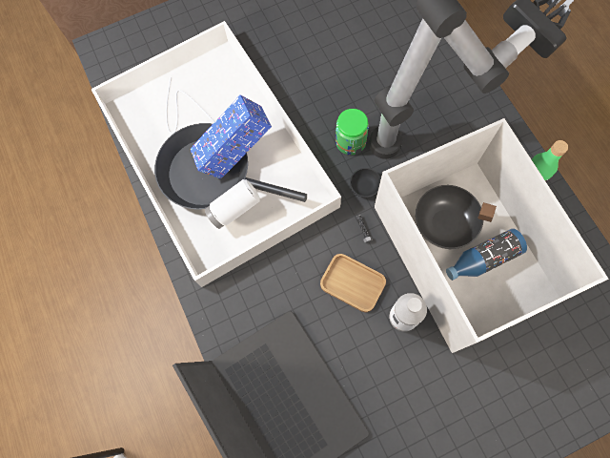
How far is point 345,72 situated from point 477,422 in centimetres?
95.1

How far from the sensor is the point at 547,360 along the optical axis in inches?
49.90

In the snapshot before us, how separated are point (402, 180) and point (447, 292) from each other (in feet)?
0.982

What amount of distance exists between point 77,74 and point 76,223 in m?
0.684

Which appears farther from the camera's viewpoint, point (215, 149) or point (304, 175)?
point (304, 175)

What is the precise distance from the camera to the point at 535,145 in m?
1.434

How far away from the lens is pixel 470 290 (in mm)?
1320

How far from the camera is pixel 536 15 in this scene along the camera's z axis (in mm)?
1156

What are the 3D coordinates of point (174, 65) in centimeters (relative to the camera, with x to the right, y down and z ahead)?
(-36.2, -45.5, 153.2)

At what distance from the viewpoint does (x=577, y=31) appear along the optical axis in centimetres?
235.6

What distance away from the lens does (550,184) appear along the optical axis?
1399mm

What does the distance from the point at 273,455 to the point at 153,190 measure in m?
0.715

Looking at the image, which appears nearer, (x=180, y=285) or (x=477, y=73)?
(x=477, y=73)

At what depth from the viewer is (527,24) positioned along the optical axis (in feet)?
3.821

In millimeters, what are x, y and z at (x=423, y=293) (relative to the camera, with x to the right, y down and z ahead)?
(279, 151, 1295)

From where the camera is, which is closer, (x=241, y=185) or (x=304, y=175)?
(x=241, y=185)

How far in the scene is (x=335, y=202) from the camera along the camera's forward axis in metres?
1.345
